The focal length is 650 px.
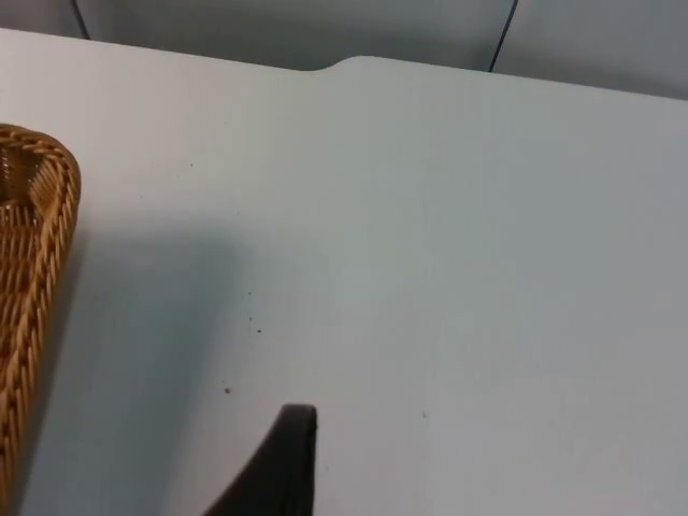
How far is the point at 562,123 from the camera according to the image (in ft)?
1.960

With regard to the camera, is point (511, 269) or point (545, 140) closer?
point (511, 269)

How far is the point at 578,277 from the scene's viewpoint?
52.4cm

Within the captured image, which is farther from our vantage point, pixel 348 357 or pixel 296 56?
pixel 296 56

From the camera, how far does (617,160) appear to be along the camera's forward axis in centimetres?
58.1

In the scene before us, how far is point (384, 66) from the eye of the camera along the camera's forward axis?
2.018 ft

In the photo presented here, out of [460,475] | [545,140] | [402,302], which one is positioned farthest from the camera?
[545,140]

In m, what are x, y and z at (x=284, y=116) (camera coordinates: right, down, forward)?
(-0.052, -0.142, 0.580)

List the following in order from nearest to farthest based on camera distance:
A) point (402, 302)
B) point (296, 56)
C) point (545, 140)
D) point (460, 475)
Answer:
point (460, 475), point (402, 302), point (545, 140), point (296, 56)

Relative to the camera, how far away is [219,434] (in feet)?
1.473

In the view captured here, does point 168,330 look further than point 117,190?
No

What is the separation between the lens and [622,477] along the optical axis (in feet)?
1.488

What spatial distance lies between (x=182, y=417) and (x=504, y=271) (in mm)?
269

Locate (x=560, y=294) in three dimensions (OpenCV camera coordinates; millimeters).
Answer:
(171, 14, 516)

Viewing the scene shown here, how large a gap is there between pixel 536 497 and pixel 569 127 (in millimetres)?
329

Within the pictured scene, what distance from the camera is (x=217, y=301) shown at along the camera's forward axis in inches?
19.44

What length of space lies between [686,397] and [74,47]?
1.926 feet

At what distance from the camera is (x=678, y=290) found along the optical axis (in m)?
0.524

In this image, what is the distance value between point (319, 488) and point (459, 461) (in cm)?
9.7

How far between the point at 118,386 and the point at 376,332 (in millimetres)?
187

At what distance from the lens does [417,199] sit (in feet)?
1.800

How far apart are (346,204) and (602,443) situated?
0.864ft

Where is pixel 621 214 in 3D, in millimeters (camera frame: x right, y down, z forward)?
(234, -52, 555)
